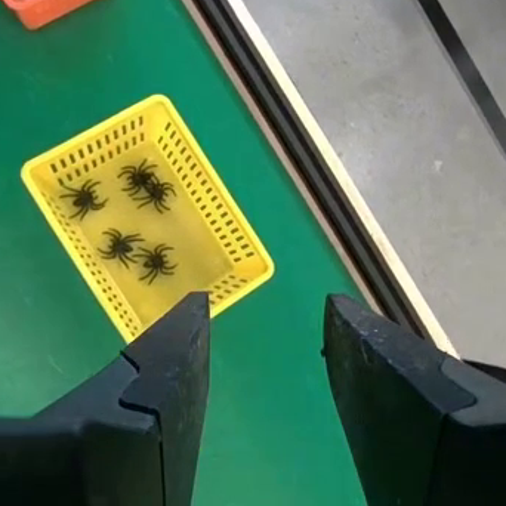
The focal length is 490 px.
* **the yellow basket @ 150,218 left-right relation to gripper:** Left.
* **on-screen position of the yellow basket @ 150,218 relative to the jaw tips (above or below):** Above.
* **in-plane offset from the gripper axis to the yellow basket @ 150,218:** 77 mm to the left; 62 mm down.
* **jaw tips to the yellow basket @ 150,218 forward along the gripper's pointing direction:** 266 mm.
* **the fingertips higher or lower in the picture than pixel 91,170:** Lower.
